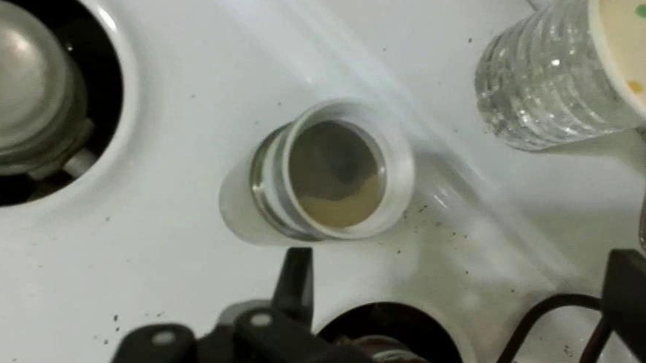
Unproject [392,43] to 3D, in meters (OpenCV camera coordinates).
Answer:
(0.035, -0.068, 0.268)

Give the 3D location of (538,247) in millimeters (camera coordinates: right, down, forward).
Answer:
(123, 37, 299)

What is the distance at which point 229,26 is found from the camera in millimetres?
266

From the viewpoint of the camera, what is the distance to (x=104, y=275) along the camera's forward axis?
235 millimetres

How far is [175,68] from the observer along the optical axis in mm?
255

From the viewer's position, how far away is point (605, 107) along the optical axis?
0.210 m

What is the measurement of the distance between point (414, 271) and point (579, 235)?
0.106 meters

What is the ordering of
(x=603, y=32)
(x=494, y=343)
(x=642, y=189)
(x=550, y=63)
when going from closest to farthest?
(x=603, y=32), (x=550, y=63), (x=494, y=343), (x=642, y=189)

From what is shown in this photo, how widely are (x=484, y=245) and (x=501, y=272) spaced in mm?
20

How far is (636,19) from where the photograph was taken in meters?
0.171

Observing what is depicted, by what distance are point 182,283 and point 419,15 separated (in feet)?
0.569

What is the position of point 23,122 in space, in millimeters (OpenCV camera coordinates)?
(-114, -22, 217)

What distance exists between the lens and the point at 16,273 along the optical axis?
22.5cm

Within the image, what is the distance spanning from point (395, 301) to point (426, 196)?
0.194 ft

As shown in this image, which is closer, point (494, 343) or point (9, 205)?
point (9, 205)

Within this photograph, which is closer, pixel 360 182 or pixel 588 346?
pixel 360 182

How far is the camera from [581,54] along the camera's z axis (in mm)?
206

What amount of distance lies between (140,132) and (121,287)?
0.225 feet

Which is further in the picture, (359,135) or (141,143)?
(141,143)

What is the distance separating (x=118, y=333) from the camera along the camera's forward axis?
23.4 centimetres

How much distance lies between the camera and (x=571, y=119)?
0.229 m

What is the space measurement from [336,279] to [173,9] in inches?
5.86

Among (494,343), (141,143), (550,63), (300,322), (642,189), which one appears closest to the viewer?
(300,322)
